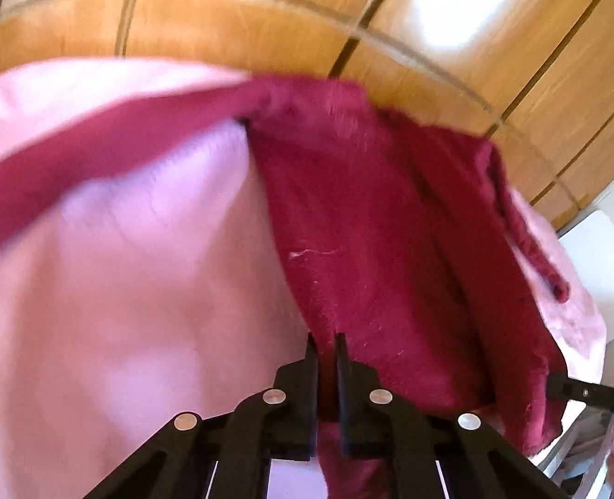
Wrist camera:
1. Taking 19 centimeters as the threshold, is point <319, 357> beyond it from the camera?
No.
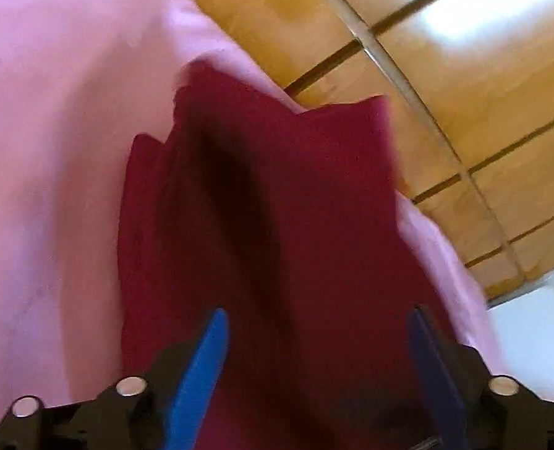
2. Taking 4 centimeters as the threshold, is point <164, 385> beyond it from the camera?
Yes.
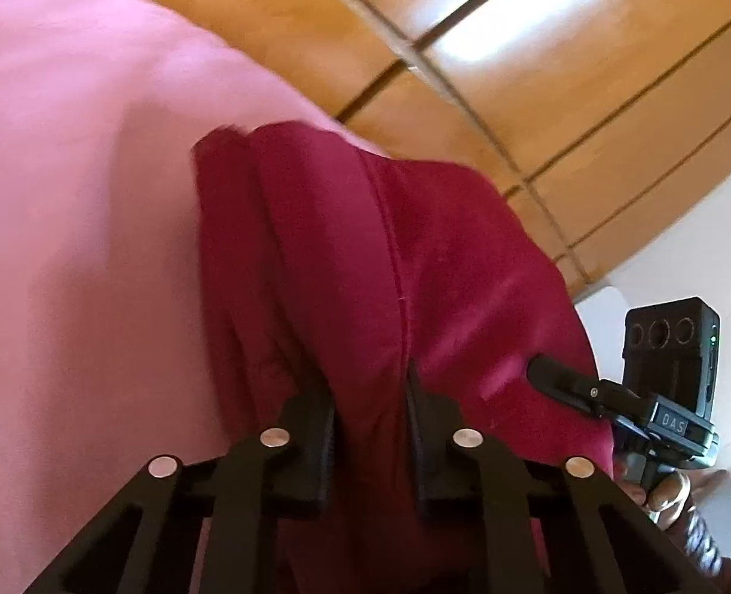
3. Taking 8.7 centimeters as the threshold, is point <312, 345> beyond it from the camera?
Yes.
